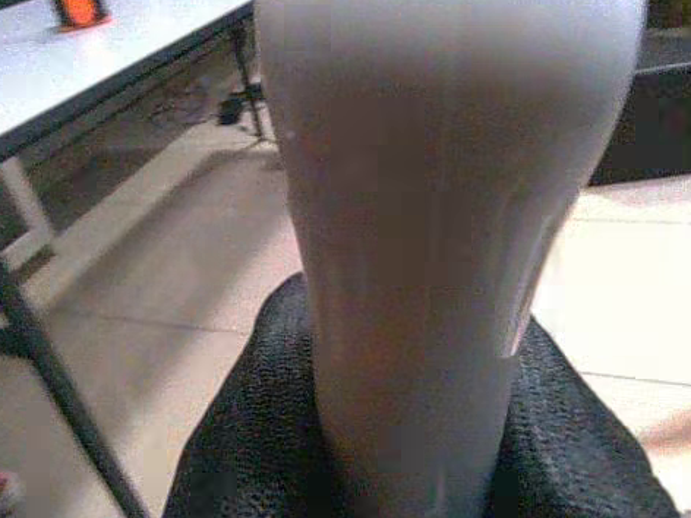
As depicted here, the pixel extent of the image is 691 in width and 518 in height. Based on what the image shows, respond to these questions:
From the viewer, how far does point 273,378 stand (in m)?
0.063

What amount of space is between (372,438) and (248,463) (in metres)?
0.012

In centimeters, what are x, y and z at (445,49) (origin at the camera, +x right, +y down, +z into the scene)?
(0.9, -1.8, 5.2)

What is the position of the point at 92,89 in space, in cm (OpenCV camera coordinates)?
(-25.4, -17.0, 59.9)

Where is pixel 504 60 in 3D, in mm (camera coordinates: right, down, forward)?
(14, -17, 52)

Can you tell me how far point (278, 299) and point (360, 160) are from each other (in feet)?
0.116

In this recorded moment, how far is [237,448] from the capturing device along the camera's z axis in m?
0.055

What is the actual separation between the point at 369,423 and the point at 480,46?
3.5cm

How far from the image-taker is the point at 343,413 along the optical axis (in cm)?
5.8

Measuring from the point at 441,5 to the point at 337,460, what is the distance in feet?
0.144

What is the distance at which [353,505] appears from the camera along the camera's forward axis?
6.3 cm

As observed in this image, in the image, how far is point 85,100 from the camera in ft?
1.939

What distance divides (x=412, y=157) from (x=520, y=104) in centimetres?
1.1

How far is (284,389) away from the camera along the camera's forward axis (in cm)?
6.1

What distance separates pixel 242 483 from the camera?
0.176 ft

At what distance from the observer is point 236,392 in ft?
0.213

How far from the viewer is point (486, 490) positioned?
0.198 ft
